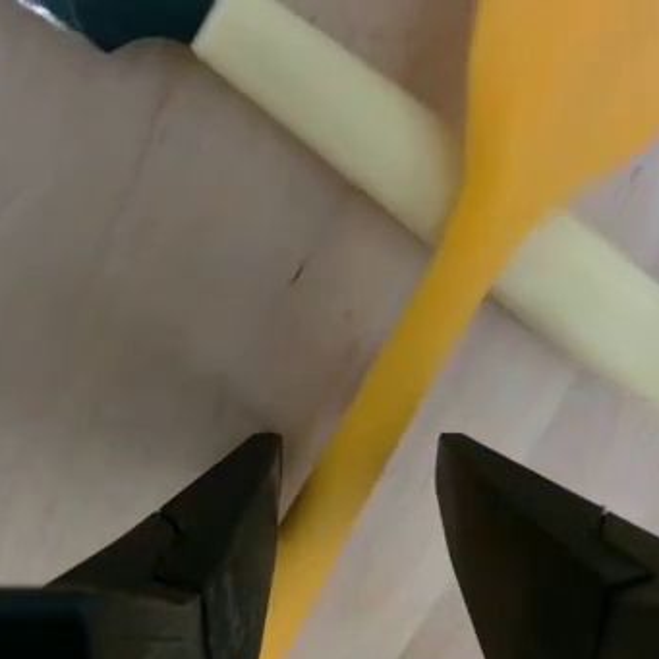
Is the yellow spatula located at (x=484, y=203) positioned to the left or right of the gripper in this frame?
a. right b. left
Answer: a
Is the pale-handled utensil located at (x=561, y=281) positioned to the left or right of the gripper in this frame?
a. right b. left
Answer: a
